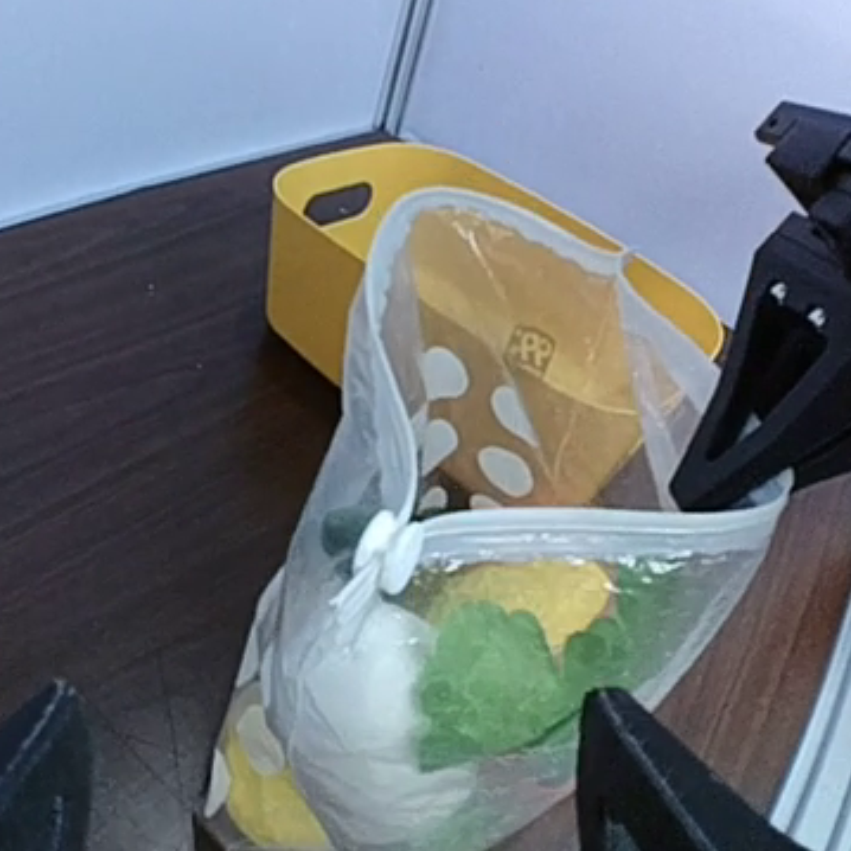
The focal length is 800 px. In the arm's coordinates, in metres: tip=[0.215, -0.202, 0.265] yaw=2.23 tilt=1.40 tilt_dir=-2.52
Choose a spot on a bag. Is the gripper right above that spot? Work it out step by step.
Bag: pixel (491, 562)
Spot straight below the gripper: below the picture
Error right in the picture ≈ 0.043 m
Error up in the picture ≈ 0.063 m
Picture right, in the arm's axes = (cos(yaw), sin(yaw)) = (cos(2.23), sin(2.23)) = (-0.612, 0.790)
Picture up, in the arm's axes = (-sin(yaw), cos(yaw)) = (-0.790, -0.612)
Move = error right * picture right + error up * picture up = 0.043 * (-0.612, 0.790) + 0.063 * (-0.790, -0.612) = (-0.076, -0.005) m
Target = tip + move = (0.215, -0.202) + (-0.076, -0.005) = (0.139, -0.207) m
Distance to move = sqrt((-0.076)^2 + (-0.005)^2) = 0.076 m
Lined up (within 0.02 m)? 0.076 >= 0.02, so no
